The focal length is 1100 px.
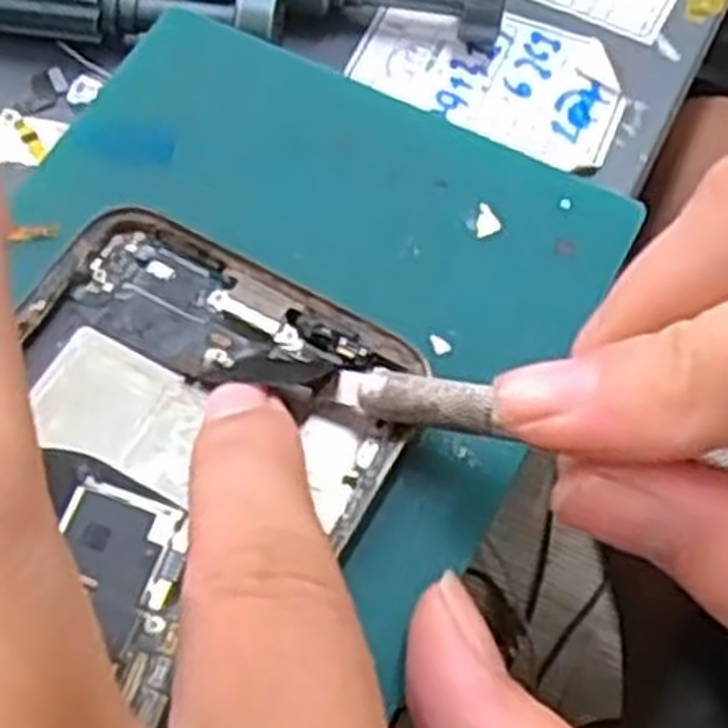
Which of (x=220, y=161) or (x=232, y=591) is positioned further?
(x=220, y=161)

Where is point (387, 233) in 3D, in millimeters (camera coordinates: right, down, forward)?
(4, -24, 208)

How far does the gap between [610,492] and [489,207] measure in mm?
73

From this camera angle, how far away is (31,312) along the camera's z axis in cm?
18.8

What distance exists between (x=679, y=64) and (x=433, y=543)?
0.441 feet

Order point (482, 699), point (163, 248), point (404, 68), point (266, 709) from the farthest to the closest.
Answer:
1. point (404, 68)
2. point (163, 248)
3. point (482, 699)
4. point (266, 709)

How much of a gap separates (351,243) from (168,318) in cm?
3.8

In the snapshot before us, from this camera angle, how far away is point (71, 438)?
18.2 centimetres

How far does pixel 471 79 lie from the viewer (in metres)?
0.248

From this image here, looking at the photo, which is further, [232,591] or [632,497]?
[632,497]

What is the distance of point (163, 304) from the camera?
0.195 meters

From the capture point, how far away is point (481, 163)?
0.218m

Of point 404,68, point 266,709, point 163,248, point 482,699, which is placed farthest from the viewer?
point 404,68

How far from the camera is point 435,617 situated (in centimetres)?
16.2

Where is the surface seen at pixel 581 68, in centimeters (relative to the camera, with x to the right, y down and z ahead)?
(4.8, -6.6, 25.0)

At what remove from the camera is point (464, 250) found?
8.15 inches

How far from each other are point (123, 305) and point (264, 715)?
95 mm

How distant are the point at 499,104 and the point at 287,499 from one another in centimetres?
12.8

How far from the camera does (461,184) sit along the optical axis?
21.4 cm

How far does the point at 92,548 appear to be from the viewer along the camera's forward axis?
0.558ft

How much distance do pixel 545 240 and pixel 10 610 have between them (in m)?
0.136

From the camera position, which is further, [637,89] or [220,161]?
[637,89]

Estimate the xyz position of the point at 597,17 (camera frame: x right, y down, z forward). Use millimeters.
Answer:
(53, -80, 259)
